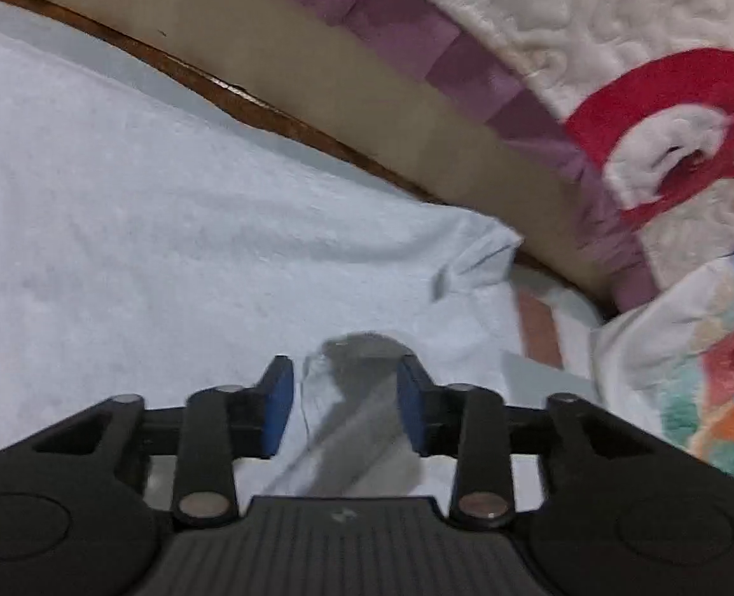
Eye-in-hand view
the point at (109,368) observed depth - 16.8 centimetres
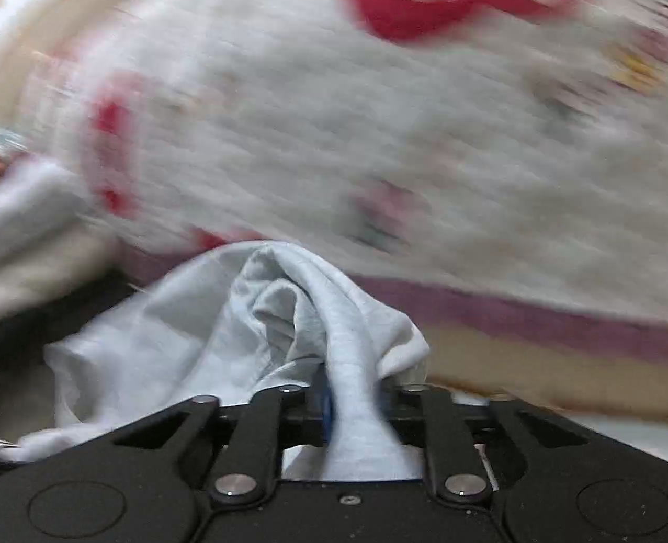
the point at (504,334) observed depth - 34.8 centimetres
